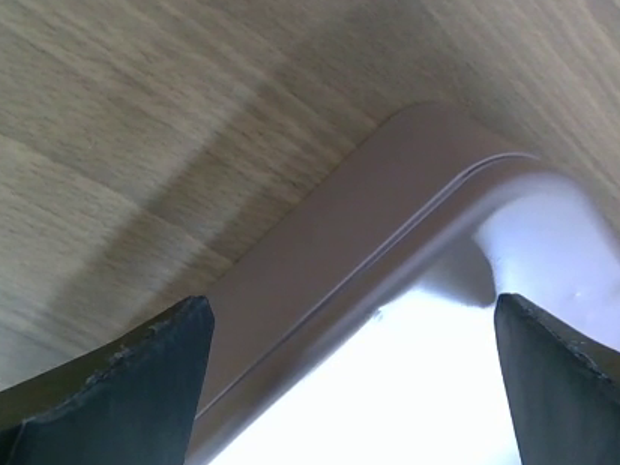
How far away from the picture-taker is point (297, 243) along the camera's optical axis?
0.187 metres

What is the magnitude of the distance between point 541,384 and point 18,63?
0.153 m

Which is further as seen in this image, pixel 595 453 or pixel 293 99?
pixel 293 99

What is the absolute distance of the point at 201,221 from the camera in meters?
0.196

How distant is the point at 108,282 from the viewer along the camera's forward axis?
0.648 ft

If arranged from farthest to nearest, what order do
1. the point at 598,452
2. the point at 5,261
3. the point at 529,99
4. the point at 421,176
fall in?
the point at 529,99 > the point at 5,261 > the point at 421,176 > the point at 598,452

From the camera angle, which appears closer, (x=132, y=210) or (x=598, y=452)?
(x=598, y=452)

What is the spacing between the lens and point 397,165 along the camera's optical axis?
17.5 centimetres

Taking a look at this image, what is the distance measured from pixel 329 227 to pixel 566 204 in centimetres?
6.9

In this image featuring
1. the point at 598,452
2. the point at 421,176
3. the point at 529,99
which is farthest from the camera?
the point at 529,99

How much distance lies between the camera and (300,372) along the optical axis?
0.149 m

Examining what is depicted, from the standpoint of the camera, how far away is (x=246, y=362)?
164 millimetres

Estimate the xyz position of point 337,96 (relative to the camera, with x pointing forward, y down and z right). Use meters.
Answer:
(0.190, -0.044, 0.009)

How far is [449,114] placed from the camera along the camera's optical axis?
0.607 feet

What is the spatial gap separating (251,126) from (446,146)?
0.203ft

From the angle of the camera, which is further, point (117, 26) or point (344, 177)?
point (344, 177)

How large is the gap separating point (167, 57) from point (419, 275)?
0.095 m

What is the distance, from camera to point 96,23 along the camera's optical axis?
164 millimetres

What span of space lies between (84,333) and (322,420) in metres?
0.093

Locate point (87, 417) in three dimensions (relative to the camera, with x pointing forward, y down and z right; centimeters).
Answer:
(8.6, 2.7, -3.2)

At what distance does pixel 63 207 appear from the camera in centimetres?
18.3

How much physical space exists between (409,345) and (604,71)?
0.137m

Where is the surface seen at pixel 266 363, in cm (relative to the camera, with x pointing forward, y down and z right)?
(15.7, 3.5, -1.1)
